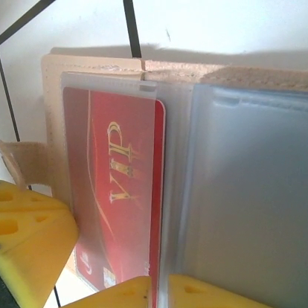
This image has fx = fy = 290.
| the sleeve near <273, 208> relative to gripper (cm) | right 2.5, then up 3.7, then back 1.1 |
